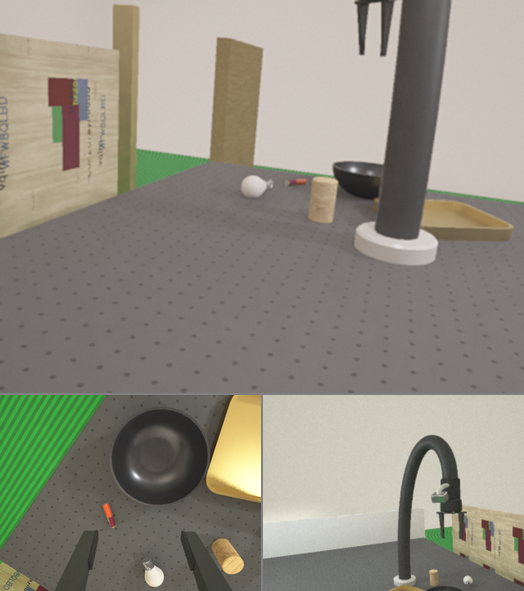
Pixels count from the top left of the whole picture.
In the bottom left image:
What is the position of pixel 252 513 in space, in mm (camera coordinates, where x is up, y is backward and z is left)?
(-34, -375, -203)

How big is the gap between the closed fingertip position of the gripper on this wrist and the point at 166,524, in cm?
25.5

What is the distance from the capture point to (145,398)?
32.6 centimetres

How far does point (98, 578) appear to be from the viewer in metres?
0.430

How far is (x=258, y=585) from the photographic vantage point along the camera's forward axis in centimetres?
42.0

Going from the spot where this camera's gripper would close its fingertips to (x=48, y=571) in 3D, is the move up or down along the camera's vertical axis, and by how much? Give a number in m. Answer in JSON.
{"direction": "down", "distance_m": 0.124}

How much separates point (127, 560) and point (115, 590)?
71 millimetres

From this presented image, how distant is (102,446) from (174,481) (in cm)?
12.4

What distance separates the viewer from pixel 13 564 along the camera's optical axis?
1.405 feet

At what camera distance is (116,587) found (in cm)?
43.5

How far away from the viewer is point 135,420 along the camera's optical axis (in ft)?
1.014

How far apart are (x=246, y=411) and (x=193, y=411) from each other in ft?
0.243

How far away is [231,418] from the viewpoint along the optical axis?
32.7 cm

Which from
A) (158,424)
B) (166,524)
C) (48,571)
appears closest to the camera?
(158,424)

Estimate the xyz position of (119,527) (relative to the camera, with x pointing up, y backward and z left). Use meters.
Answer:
(-0.059, -0.394, 0.020)

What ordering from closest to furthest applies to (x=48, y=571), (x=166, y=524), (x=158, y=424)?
(x=158, y=424) → (x=166, y=524) → (x=48, y=571)

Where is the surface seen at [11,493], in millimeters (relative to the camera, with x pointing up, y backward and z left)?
(-1, -1231, 649)

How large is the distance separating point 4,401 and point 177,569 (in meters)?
1.121

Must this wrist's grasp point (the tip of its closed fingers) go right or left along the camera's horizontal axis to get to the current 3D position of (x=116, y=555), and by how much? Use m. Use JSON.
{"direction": "left", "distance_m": 0.031}

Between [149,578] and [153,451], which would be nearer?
[153,451]

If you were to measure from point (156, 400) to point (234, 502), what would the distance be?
0.205m

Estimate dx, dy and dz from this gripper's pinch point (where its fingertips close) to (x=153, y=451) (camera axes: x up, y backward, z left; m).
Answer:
(0.090, -0.204, -0.030)

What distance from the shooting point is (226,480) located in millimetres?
357

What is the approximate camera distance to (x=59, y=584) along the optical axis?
99mm

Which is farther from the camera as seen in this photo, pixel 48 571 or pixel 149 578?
pixel 48 571

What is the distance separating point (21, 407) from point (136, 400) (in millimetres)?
969

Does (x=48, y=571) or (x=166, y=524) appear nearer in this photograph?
(x=166, y=524)
